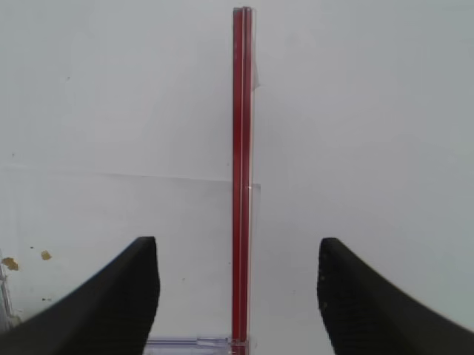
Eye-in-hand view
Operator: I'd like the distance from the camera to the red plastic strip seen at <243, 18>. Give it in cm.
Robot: approximately 19.9 centimeters
